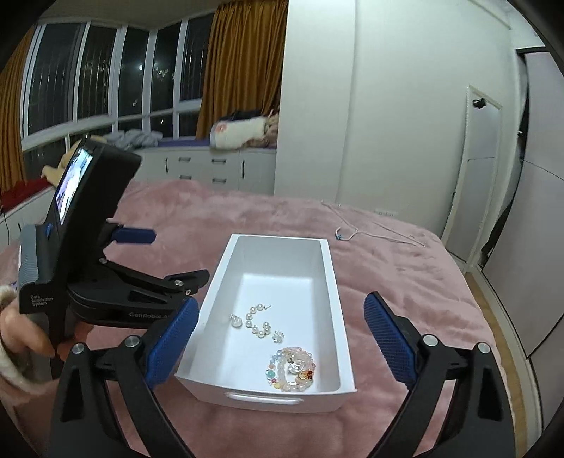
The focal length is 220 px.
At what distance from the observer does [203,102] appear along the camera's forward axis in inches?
72.73

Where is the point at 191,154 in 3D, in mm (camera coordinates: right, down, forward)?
(-775, -687, 1659)

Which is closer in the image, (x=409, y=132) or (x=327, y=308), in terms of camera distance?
(x=327, y=308)

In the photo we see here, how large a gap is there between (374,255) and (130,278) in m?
0.523

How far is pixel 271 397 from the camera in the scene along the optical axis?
17.7 centimetres

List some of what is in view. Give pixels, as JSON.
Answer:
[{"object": "pink clothes hanger", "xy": [370, 225]}, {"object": "white rectangular box", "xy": [278, 389]}]

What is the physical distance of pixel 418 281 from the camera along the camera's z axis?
0.429 m

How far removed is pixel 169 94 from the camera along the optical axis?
6.574ft

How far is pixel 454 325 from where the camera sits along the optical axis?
0.987 ft

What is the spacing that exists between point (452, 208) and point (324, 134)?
97.9 centimetres

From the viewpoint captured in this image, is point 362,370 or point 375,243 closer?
point 362,370

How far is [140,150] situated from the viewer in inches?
66.33

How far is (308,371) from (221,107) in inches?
87.30

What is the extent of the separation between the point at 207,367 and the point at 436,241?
0.726 metres

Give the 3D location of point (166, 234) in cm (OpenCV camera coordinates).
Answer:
(-30.4, 0.2, 51.4)

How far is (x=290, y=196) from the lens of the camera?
4.356 ft

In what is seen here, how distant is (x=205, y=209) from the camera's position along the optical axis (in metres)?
0.664

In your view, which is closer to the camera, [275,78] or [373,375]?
[373,375]
